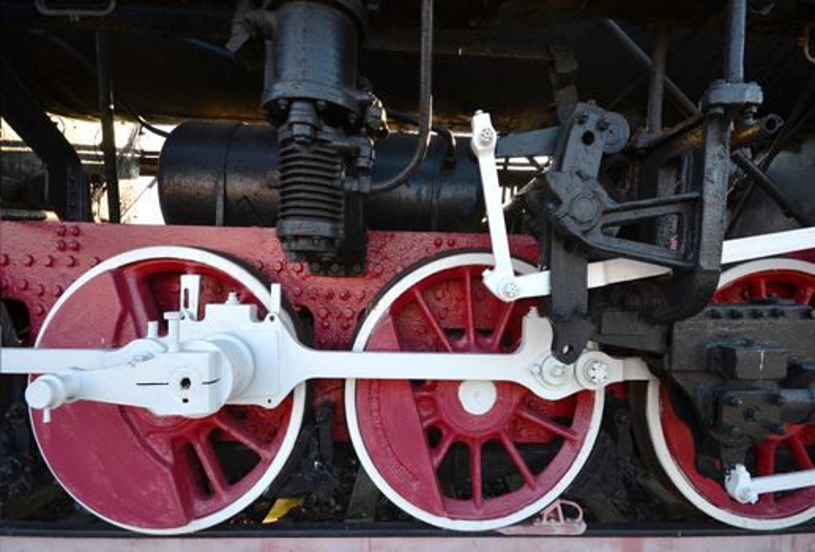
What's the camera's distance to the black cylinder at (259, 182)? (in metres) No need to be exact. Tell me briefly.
Close to 2.6 metres.
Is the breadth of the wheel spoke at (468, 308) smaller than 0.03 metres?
no
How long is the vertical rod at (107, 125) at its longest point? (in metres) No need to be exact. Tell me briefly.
close to 1.0 metres
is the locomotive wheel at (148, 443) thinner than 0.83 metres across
no
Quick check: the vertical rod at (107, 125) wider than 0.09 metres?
no
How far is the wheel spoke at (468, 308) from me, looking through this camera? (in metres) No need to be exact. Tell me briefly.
Approximately 2.5 metres.
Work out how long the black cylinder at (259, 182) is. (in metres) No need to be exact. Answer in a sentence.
I'd say 2.0 metres.
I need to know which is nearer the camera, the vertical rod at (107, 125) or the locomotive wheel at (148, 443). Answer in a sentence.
The locomotive wheel is closest.
